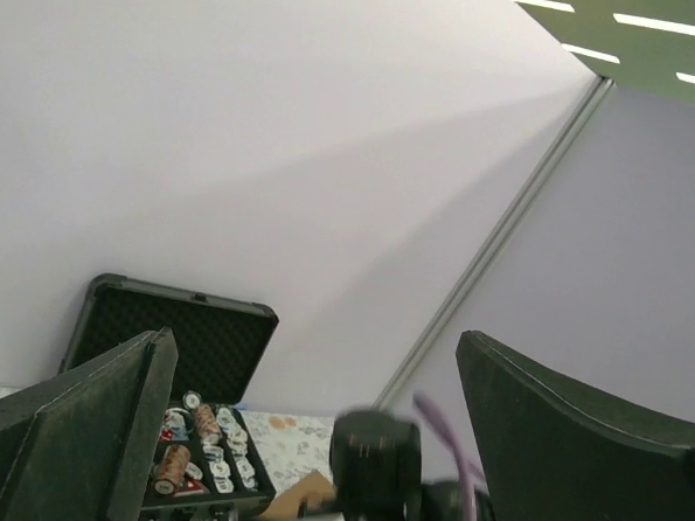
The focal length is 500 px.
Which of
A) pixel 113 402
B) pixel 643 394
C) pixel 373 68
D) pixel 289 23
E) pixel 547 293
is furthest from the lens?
pixel 547 293

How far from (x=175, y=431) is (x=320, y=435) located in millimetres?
385

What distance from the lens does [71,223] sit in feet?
2.30

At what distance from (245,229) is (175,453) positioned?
0.37 metres

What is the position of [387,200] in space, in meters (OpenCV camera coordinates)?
(0.073, -0.111, 0.943)

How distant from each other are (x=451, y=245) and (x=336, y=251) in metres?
0.28

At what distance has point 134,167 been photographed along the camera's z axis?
70.2cm

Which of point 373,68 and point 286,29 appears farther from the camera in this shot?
point 373,68

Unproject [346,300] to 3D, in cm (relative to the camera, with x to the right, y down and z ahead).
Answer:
(-0.4, 8.3, 103.5)

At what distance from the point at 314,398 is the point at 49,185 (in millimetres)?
729

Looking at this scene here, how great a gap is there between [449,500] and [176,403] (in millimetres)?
619

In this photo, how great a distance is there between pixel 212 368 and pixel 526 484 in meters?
0.86

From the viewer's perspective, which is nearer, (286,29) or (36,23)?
(36,23)

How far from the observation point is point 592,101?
103.8 centimetres

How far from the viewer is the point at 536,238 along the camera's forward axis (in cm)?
107.4

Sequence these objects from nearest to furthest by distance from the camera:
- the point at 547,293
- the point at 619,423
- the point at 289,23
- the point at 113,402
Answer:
the point at 619,423
the point at 113,402
the point at 289,23
the point at 547,293

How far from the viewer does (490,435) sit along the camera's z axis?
0.401ft

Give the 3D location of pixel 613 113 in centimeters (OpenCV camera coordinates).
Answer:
(52.2, -28.8, 101.4)

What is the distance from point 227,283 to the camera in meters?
0.88

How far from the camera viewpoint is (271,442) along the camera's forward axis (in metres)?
1.01

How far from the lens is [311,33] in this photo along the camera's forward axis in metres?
0.72

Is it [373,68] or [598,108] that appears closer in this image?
[373,68]

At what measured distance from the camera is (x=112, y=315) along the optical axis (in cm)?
74.8
